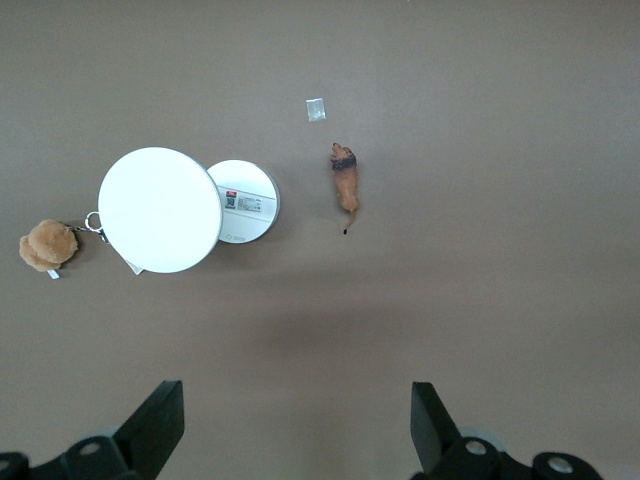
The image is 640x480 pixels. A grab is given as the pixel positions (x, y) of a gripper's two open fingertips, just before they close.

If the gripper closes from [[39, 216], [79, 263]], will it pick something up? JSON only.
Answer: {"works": true}

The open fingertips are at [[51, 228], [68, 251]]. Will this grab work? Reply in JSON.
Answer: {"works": false, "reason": "too_narrow"}

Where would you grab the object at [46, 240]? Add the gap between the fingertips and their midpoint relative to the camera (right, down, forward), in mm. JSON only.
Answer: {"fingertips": [[34, 221], [69, 271]], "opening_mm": 88, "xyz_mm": [-409, 4, 580]}

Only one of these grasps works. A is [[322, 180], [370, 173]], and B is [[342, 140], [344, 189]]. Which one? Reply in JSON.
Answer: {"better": "A", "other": "slips"}

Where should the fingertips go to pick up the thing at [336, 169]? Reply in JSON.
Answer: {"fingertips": [[328, 182], [364, 174]]}

